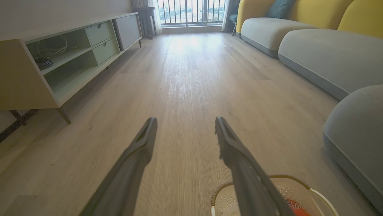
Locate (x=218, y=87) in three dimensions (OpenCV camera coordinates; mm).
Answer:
(239, -134, 1216)

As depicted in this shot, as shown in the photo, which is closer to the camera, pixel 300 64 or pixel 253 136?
pixel 253 136

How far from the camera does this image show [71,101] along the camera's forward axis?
115.1cm

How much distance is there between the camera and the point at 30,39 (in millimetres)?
694

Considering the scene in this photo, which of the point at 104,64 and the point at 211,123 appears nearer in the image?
the point at 211,123

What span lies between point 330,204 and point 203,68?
1.425 metres

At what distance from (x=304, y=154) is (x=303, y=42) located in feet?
3.431

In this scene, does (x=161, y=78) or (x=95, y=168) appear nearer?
(x=95, y=168)

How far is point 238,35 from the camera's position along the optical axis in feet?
8.986

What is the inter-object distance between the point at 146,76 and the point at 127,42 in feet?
2.110

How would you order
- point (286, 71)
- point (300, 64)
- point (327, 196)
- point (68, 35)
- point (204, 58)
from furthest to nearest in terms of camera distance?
1. point (204, 58)
2. point (286, 71)
3. point (300, 64)
4. point (68, 35)
5. point (327, 196)

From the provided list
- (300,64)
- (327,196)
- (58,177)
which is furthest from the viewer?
(300,64)

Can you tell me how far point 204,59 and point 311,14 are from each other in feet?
4.697

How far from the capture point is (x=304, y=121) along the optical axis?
0.838 meters

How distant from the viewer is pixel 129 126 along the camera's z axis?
2.905 ft

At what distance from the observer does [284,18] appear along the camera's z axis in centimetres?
209.9

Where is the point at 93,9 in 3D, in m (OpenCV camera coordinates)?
(-1.129, -1.105, 1.672)

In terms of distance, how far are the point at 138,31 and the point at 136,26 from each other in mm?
83

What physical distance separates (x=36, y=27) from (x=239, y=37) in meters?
2.750

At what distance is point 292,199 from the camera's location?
0.439 meters

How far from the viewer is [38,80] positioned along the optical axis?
2.319 feet

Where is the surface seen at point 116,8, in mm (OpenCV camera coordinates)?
(-1128, -1474, 2206)

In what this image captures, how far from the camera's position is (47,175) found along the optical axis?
0.639 metres
